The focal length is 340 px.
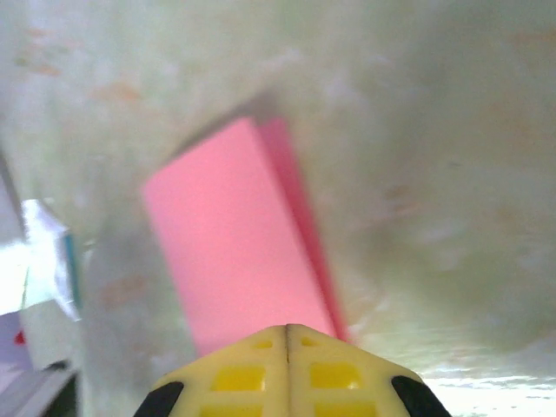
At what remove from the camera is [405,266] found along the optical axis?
0.102 metres

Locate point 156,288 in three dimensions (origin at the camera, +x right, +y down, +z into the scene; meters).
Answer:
(-0.079, 0.051, 0.215)

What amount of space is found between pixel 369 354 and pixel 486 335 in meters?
0.040

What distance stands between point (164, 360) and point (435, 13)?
237 mm

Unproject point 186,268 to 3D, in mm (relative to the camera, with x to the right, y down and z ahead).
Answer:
(-52, 32, 186)

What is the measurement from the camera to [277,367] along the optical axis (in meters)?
0.068

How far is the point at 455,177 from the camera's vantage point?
0.088 meters

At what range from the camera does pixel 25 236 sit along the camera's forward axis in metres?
0.439

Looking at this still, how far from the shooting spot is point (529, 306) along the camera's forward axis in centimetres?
8.2

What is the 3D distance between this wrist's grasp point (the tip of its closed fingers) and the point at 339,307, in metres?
0.034

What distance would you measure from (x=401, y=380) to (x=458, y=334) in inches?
1.69

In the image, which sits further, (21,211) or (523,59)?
(21,211)

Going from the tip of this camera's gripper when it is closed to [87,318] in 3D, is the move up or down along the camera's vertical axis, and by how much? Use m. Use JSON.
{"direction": "down", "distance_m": 0.070}

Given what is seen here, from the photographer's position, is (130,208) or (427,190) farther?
(130,208)

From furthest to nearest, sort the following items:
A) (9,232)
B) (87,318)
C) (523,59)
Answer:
(9,232) → (87,318) → (523,59)

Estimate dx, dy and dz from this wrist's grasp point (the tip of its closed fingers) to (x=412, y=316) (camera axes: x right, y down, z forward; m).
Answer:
(0.039, -0.004, 0.010)

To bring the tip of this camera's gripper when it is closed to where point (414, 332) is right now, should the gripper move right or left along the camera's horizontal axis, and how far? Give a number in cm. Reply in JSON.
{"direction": "right", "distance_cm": 3.9}

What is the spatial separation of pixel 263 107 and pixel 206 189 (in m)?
0.053

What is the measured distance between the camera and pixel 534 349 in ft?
0.271

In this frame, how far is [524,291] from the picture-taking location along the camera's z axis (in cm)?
8.2

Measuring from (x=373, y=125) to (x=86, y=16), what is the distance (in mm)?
216

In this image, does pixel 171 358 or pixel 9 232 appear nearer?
pixel 171 358

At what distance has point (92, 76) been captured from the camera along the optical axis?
0.741 ft

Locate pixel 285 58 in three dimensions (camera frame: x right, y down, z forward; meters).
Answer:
(0.002, -0.053, 0.118)

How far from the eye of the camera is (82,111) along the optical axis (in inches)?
9.74

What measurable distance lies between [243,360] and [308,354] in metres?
0.014

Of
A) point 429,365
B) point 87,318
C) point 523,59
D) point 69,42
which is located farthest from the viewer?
point 87,318
